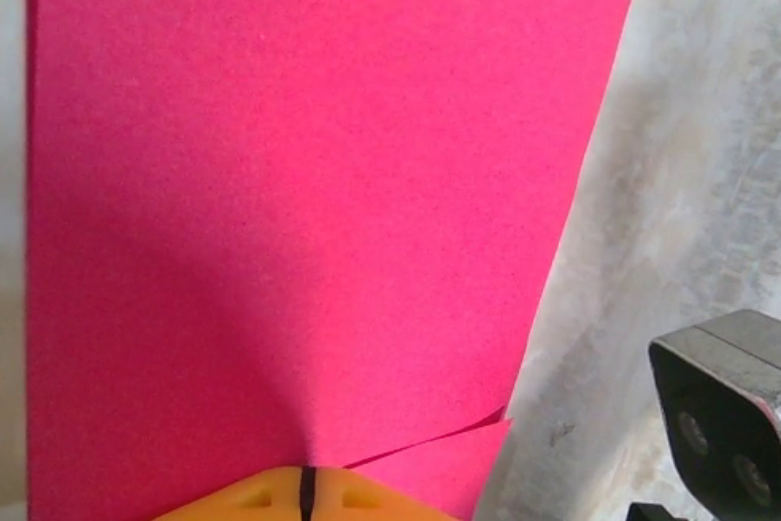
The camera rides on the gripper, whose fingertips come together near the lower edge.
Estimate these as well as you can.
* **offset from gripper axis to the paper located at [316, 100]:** right: 0.0 inches, up: 2.3 inches
